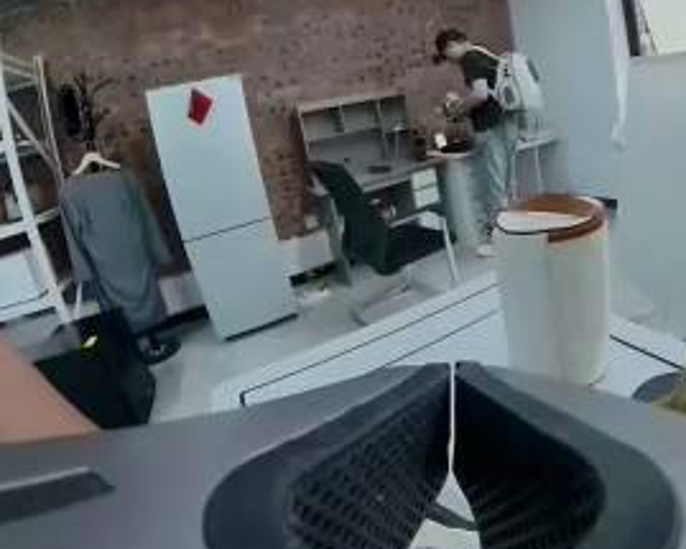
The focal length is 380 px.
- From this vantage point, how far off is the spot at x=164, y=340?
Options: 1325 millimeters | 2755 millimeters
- 2755 millimeters
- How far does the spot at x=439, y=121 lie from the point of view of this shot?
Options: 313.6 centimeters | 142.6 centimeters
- 313.6 centimeters
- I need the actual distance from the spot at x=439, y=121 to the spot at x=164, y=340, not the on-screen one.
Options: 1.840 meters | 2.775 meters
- 2.775 meters
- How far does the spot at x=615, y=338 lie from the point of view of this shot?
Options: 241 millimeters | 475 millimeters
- 475 millimeters
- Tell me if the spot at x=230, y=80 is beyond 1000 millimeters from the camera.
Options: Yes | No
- Yes
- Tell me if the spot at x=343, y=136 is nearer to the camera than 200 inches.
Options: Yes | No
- Yes
